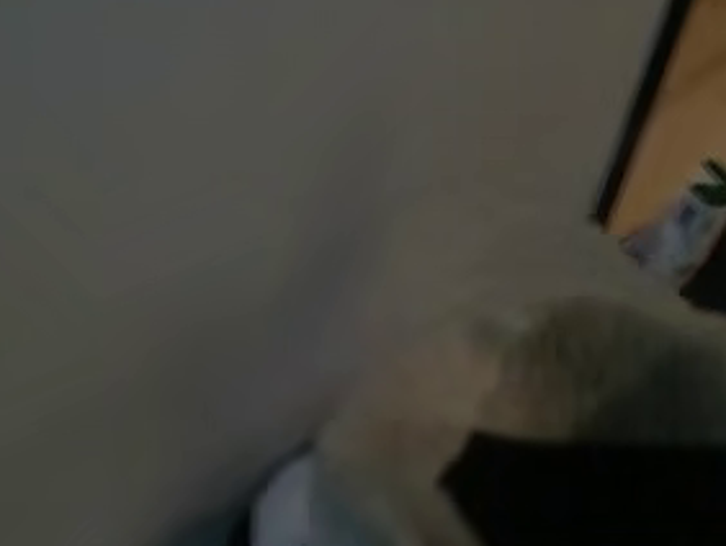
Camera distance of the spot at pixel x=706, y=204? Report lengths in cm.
The depth of the spot at pixel x=706, y=204 is 75.4 cm.

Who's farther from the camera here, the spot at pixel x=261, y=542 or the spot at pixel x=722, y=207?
Given the spot at pixel x=261, y=542 and the spot at pixel x=722, y=207, the farther one from the lens is the spot at pixel x=722, y=207.

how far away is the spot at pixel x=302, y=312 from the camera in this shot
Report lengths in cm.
From where the picture was taken, the spot at pixel x=302, y=312 is about 53.5 cm away.

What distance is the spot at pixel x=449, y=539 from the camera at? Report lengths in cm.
The distance between the lens and the spot at pixel x=449, y=539 is 9.2 cm.

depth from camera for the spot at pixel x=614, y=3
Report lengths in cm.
From the lens, the spot at pixel x=614, y=3 is about 56.5 cm away.

